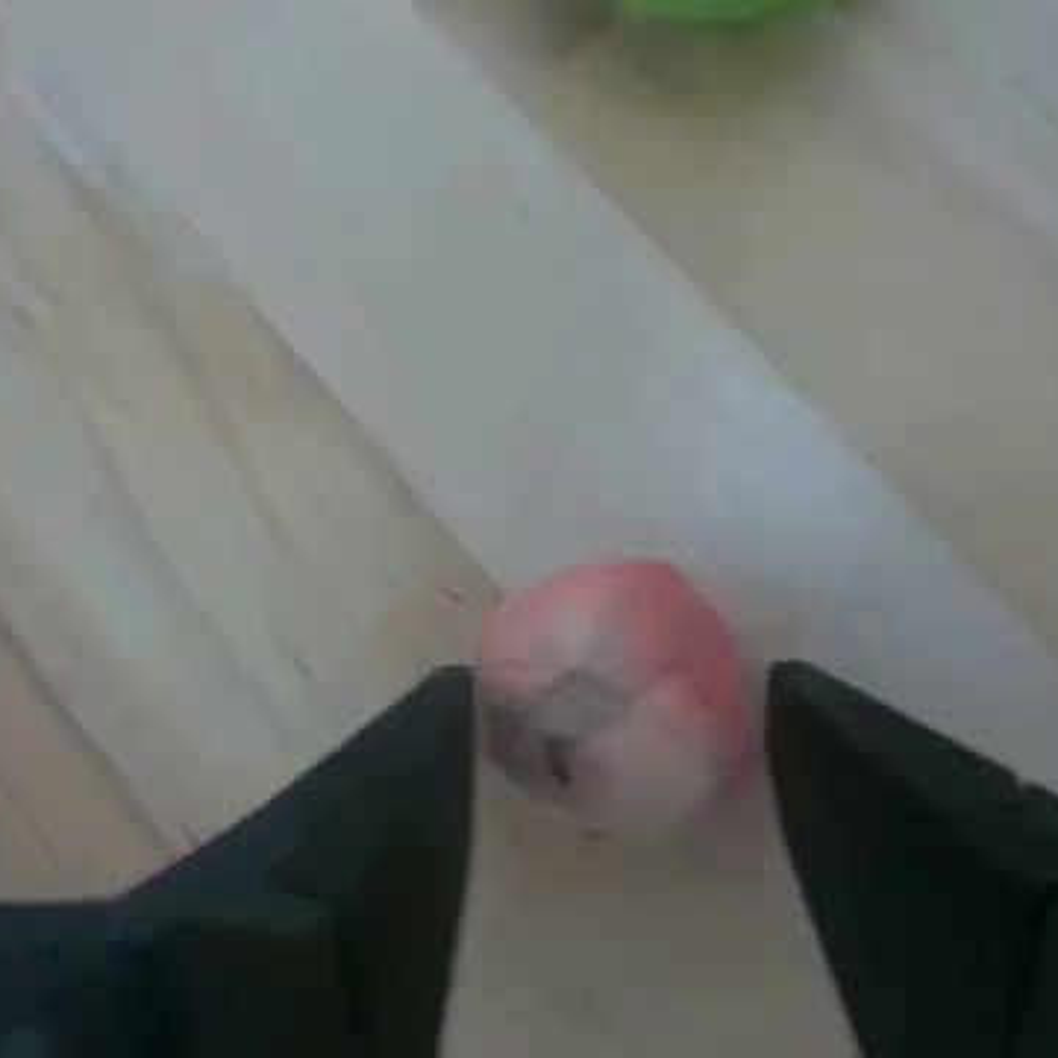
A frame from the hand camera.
the small pink fruit measured width:
26 mm
